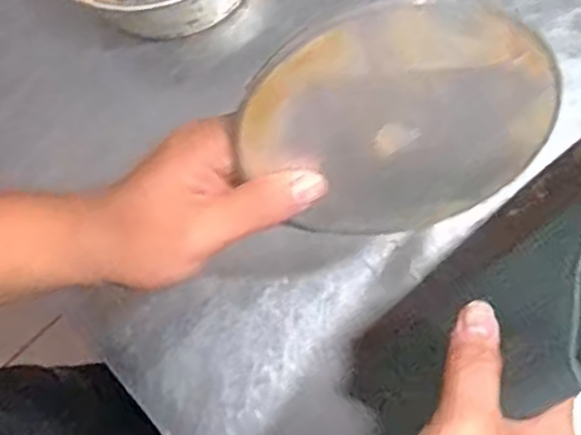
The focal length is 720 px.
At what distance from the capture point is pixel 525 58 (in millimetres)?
267

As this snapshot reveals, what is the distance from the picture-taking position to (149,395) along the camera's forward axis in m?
0.499

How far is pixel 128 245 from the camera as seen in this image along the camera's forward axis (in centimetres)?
30.7

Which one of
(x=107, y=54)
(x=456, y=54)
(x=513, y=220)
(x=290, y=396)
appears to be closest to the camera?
(x=456, y=54)

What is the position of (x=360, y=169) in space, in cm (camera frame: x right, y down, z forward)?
(3.1, -2.1, 30.9)

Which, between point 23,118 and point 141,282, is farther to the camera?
point 23,118

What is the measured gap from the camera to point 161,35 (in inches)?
21.01

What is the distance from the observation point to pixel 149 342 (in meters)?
0.505

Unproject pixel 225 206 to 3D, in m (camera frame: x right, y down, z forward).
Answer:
(-0.026, -0.005, 0.294)

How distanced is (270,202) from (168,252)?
0.045 meters

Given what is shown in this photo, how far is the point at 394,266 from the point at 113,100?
0.260m

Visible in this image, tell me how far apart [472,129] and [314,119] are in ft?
0.229

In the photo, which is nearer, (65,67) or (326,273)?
(326,273)

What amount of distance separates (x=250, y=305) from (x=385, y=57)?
0.275 metres

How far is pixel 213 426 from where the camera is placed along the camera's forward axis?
1.630 feet

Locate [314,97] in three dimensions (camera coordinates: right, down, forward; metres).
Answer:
(0.009, -0.046, 0.273)

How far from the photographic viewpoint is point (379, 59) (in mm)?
262

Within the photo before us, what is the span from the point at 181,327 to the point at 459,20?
32.0cm

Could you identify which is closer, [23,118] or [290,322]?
[290,322]

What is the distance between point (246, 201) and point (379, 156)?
0.196 feet

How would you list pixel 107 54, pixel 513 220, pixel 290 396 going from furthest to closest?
pixel 107 54, pixel 290 396, pixel 513 220

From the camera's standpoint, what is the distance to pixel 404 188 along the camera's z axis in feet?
1.062

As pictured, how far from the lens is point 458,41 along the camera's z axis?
25.9 cm
